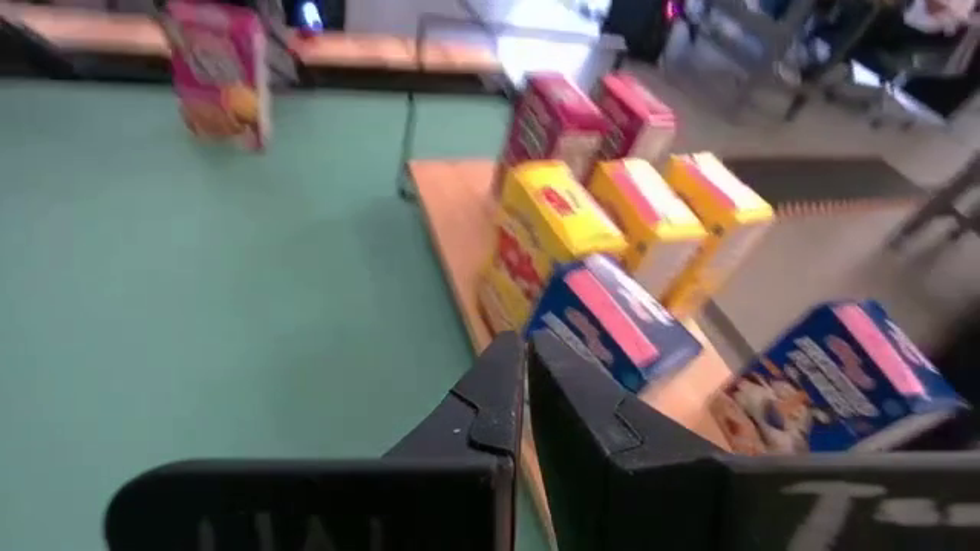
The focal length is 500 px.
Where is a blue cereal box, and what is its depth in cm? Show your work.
Position in the image: (597, 308)
Edges: (547, 284), (688, 362)
Size in the image = sqrt((688 - 547)^2 + (362 - 284)^2) = 161 px
True size ≈ 7.5 cm
Distance = focal length * true size / size in the image = 500 * 7.5 / 161 = 23.3 cm
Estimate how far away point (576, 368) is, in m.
0.085
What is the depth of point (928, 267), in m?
2.428
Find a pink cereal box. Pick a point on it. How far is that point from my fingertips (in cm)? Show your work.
Where the fingertips would meet: pixel (536, 357), depth ≈ 10.9 cm
Pink cereal box: pixel (216, 32), depth ≈ 42.7 cm
Ahead = object depth - fingertip depth = 42.7 - 10.9 = 31.8 cm
Right of the fingertips ≈ -24.6 cm
Down from the fingertips ≈ -22.6 cm
Distance = sqrt(ahead^2 + right^2 + down^2) = sqrt(31.8^2 + (-24.6)^2 + (-22.6)^2) = 46.1 cm
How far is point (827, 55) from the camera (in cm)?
330.5
